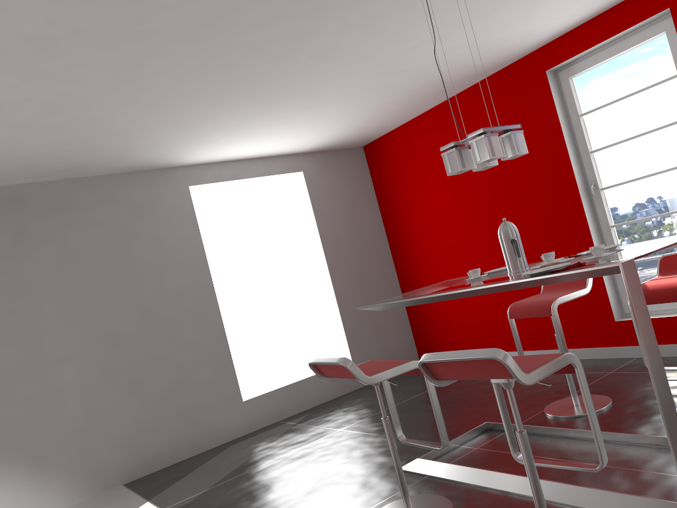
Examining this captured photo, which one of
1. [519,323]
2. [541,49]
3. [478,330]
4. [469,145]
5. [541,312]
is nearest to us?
[469,145]

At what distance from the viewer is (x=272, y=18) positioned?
10.1ft

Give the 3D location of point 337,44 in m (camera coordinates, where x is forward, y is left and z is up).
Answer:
(3.63, 0.01, 1.30)

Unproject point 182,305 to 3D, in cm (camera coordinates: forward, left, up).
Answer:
(536, 142, -47)

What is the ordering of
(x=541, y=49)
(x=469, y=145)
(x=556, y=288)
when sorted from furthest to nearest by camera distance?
(x=541, y=49)
(x=556, y=288)
(x=469, y=145)

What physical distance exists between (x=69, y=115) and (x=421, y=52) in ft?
7.84

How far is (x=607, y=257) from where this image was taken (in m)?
2.48

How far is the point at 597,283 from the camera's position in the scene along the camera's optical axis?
477 centimetres

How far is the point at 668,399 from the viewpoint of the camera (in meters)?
2.15

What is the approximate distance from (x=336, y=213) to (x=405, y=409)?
242 cm

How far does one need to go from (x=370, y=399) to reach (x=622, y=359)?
7.32 ft

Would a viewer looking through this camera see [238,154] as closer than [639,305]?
No

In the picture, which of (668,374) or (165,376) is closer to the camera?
(668,374)

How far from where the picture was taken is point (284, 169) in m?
6.21

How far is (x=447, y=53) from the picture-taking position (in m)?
4.33

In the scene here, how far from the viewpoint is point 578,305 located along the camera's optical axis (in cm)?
495

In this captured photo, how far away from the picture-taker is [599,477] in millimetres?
2726

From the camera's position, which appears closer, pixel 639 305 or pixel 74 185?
pixel 639 305

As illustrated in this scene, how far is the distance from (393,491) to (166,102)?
9.11ft

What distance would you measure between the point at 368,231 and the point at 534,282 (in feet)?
13.8

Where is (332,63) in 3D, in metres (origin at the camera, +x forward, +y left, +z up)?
(3.94, 0.04, 1.28)

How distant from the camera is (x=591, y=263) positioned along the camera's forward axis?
7.91ft

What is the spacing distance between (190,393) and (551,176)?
366 cm
